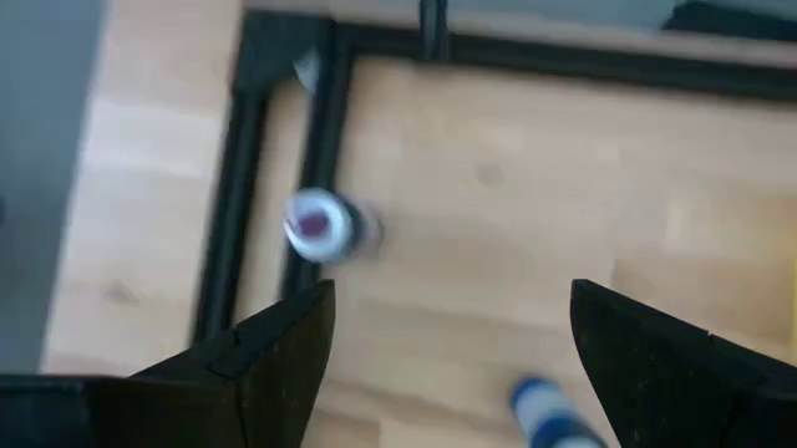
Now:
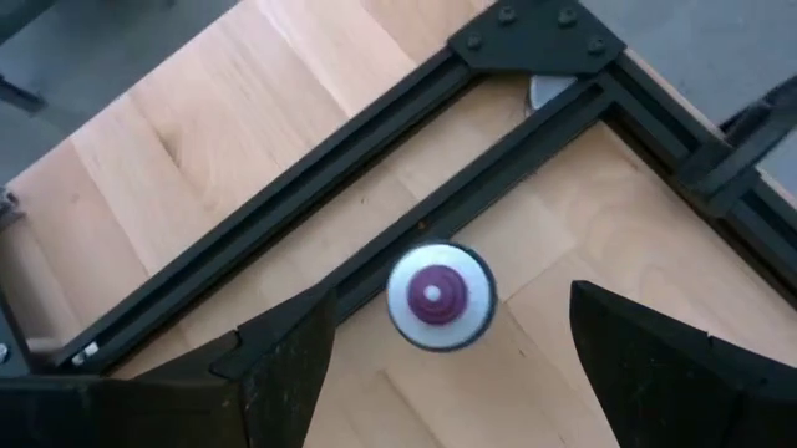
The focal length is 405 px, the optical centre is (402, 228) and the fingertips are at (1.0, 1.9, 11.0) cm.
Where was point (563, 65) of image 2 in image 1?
[303, 46]
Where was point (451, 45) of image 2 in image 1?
[234, 88]
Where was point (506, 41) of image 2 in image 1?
[262, 58]
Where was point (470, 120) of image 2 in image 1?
[284, 122]
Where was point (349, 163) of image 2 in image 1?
[237, 200]
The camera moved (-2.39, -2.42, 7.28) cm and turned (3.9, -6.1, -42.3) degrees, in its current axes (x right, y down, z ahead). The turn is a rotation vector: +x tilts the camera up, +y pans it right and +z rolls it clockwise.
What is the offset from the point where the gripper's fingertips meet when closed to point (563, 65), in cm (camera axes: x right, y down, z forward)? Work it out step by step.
Same point in image 1: (303, 46)
Lens distortion: small
Corrected for the turn = (303, 46) rotated by (-3.9, 6.1, 42.3) degrees = (479, 73)
Disparity in x = 479 - 563 = -84 px
Pixels from centre = 479 - 402 = 77 px
Depth = (focal length * move right - pixels from centre * move ahead) / disparity = (405 * (-2.39) - 77 * 7.28) / (-84) = (-967.95 - 560.56) / (-84) = -1528.51 / (-84) = 18.2 cm
Right of the camera = (x - centre x) * depth / focal length = (563 - 402) * 18.2 / 405 = 7.2 cm
Down from the camera = (y - centre y) * depth / focal length = (65 - 228) * 18.2 / 405 = -7.3 cm
Offset = (right, down, depth) - fingertips = (7.2, -7.3, 18.2) - (1.0, 1.9, 11.0) = (6.2, -9.2, 7.2) cm
Between the fingers? no
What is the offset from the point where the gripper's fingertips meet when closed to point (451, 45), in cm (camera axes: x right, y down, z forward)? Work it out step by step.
Same point in image 1: (234, 88)
Lens distortion: small
Corrected for the turn = (234, 88) rotated by (-3.9, 6.1, 42.3) degrees = (403, 61)
Disparity in x = 403 - 451 = -48 px
Pixels from centre = 403 - 402 = 1 px
Depth = (focal length * move right - pixels from centre * move ahead) / disparity = (405 * (-2.39) - 1 * 7.28) / (-48) = (-967.95 - 7.28) / (-48) = -975.23 / (-48) = 20.3 cm
Right of the camera = (x - centre x) * depth / focal length = (451 - 402) * 20.3 / 405 = 2.5 cm
Down from the camera = (y - centre y) * depth / focal length = (45 - 228) * 20.3 / 405 = -9.2 cm
Offset = (right, down, depth) - fingertips = (2.5, -9.2, 20.3) - (1.0, 1.9, 11.0) = (1.5, -11.1, 9.3) cm
Between the fingers? no
